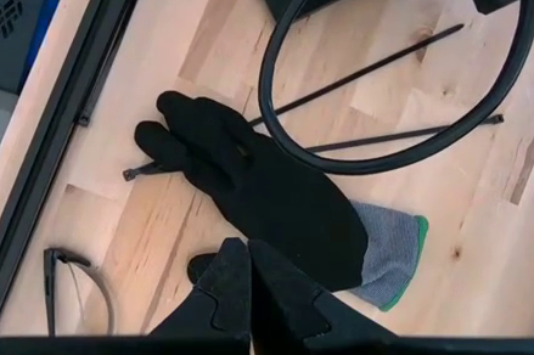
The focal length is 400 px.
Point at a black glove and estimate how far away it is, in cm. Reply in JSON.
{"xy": [279, 199], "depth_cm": 30.0}
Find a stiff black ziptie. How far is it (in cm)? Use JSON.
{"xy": [425, 43], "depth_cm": 32.2}
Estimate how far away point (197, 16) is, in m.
0.296
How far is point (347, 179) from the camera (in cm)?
31.7
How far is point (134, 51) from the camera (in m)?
0.291
